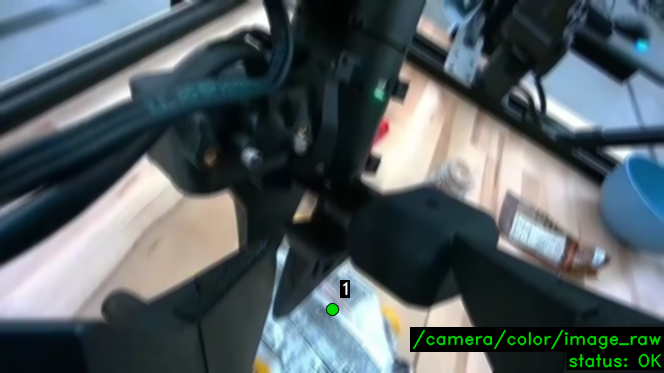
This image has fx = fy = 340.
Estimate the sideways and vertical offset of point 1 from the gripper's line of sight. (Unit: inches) Left 0.5 inches and down 3.7 inches
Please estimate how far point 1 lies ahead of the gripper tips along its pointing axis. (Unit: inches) Approx. 3.3 inches
